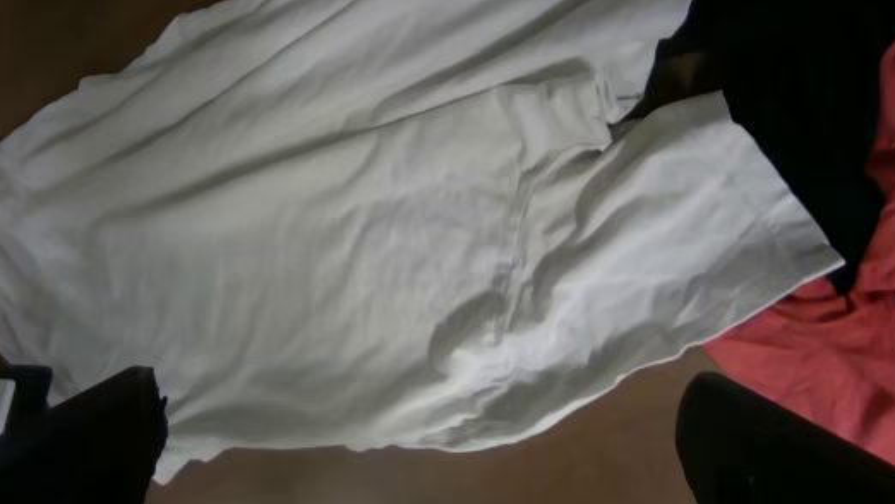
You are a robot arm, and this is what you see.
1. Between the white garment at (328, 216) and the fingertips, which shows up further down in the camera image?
The fingertips
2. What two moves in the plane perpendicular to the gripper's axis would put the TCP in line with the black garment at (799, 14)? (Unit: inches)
Right: 7.8in, up: 1.5in
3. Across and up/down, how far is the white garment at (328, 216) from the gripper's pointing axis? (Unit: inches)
Left: 2.7in, down: 4.3in
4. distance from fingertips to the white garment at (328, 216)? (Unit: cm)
Approx. 31.1cm
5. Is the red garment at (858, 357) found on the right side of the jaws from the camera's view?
Yep
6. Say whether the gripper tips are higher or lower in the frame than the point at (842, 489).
Higher
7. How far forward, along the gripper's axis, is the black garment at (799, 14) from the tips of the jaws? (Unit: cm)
Approx. 23.4cm
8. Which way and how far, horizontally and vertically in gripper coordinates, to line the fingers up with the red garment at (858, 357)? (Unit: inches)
Right: 9.5in, down: 5.4in
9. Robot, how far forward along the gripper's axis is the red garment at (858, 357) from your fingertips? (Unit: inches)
Approx. 6.7in
